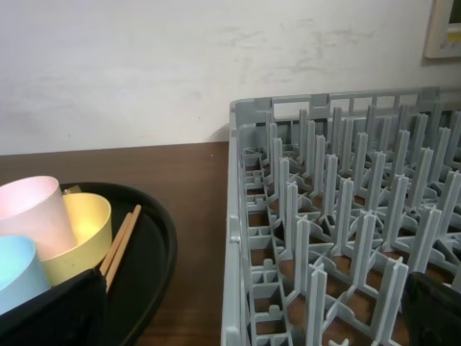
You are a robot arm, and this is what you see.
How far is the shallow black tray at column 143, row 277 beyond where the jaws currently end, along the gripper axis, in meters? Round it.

Roughly 0.17 meters ahead of the tips.

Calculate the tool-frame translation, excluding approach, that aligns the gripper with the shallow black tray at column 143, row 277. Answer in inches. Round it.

The gripper should go 4 inches to the left and 6 inches down.

